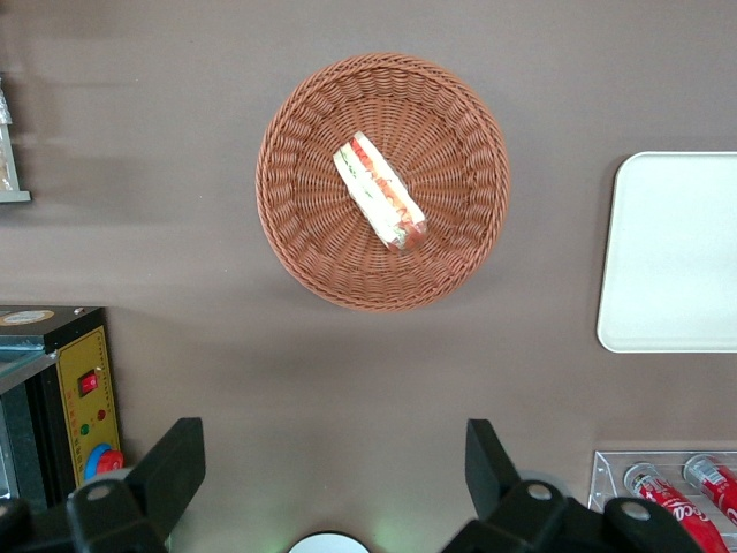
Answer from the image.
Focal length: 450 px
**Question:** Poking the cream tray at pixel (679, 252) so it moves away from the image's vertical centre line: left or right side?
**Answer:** Left

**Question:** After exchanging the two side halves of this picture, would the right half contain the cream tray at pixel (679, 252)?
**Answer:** No

